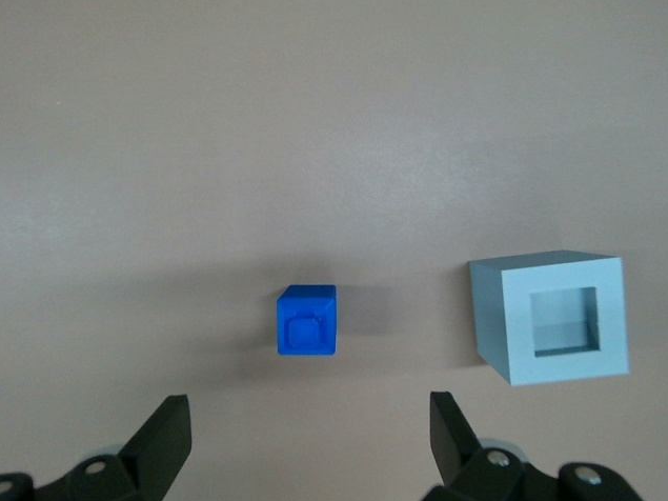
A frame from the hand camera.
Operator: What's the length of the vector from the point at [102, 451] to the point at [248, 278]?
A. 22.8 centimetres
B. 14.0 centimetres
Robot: A. 22.8 centimetres
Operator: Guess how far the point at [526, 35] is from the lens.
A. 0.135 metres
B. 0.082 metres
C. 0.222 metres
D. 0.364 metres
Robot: D. 0.364 metres
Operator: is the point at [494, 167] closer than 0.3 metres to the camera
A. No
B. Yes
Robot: A. No
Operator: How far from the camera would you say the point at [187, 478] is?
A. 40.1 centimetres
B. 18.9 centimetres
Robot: A. 40.1 centimetres
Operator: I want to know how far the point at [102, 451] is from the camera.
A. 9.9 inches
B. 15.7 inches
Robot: B. 15.7 inches
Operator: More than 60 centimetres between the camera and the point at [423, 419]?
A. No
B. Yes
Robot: A. No
